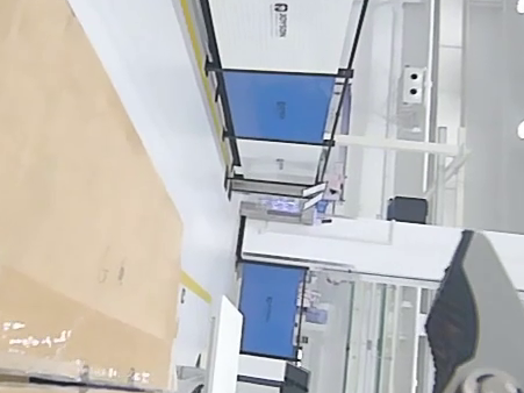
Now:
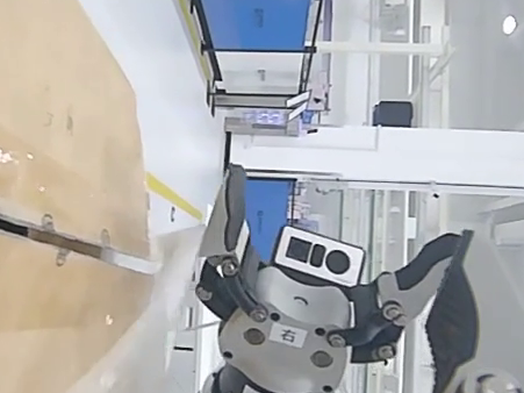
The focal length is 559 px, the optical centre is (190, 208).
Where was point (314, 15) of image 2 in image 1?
[334, 110]
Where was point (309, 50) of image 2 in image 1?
[328, 143]
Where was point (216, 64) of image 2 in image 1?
[236, 150]
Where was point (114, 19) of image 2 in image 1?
[143, 104]
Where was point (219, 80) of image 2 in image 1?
[237, 166]
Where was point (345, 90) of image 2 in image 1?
[361, 182]
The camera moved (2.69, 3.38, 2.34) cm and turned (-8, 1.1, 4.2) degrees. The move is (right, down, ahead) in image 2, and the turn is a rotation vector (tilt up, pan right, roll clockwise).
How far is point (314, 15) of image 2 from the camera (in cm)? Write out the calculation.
In image 1: (334, 110)
Lens distortion: small
With the camera's turn undone = (334, 110) rotated by (8, -1.1, -4.2) degrees = (317, 17)
Disparity in x = 317 - 314 = 3 px, too small to triangulate
Estimated depth ~ 443.8 cm
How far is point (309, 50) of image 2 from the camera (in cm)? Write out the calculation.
In image 1: (328, 143)
Lens distortion: small
With the camera's turn undone = (328, 143) rotated by (8, -1.1, -4.2) degrees = (312, 53)
Disparity in x = 312 - 309 = 3 px, too small to triangulate
Estimated depth ~ 506.1 cm
